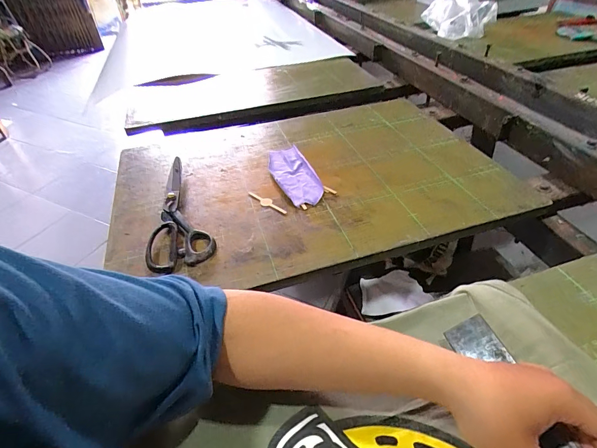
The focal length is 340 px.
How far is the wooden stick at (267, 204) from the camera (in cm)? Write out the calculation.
Edge pixels: (249, 195), (285, 210)
Actual span ≈ 5.8 cm
Span in the image = √((285 - 249)² + (210 - 195)²) = 39 px
Distance from the camera = focal length × actual span / span in the image = 340 × 5.8 / 39 = 50.6 cm
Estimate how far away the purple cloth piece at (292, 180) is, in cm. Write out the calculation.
Edge pixels: (275, 150), (316, 204)
Actual span ≈ 11.1 cm
Span in the image = √((316 - 275)² + (204 - 150)²) = 68 px
Distance from the camera = focal length × actual span / span in the image = 340 × 11.1 / 68 = 55.5 cm
